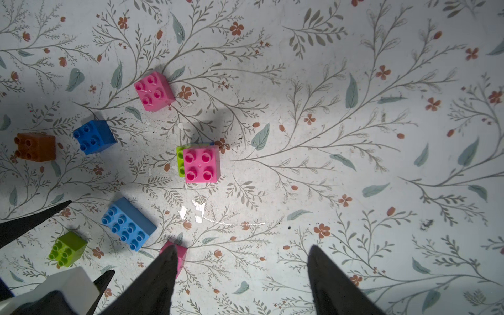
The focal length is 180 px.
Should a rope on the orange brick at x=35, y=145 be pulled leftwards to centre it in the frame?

No

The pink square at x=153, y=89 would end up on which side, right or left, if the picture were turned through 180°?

Right

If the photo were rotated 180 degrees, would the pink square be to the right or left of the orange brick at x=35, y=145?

Left

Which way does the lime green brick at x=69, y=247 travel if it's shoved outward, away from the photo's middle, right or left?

Left

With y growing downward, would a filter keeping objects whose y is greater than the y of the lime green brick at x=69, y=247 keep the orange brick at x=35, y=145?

No

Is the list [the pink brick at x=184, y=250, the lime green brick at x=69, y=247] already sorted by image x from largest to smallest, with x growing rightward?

Yes

